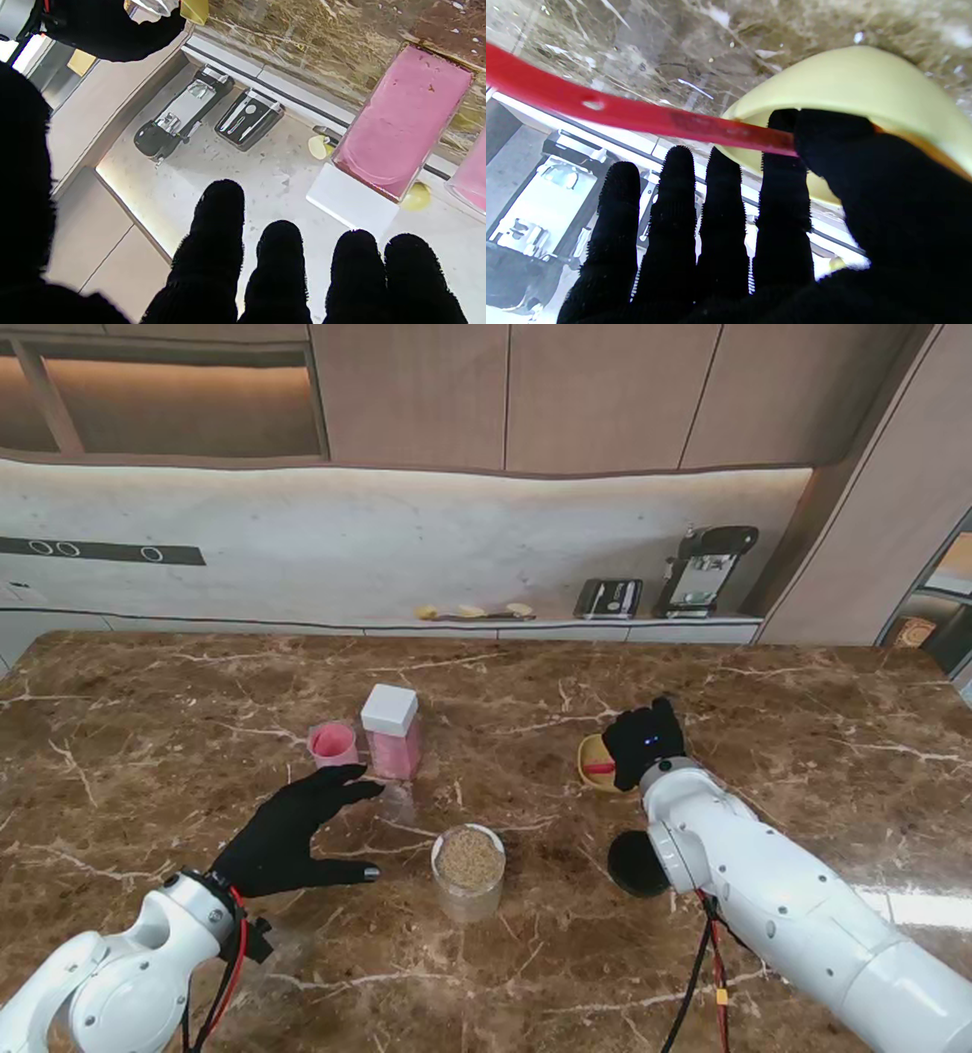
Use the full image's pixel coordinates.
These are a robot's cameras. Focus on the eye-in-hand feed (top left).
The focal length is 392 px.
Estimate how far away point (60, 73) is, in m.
1.010
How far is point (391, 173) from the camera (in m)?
0.265
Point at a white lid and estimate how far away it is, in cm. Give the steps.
Pixel: (352, 199)
Edges: (315, 180), (389, 225)
Apparent size = √((389 − 315)² + (225 − 180)²) = 87 px
Real size ≈ 5.6 cm
Depth = focal length × real size / apparent size = 392 × 5.6 / 87 = 25.2 cm
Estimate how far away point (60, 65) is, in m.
1.009
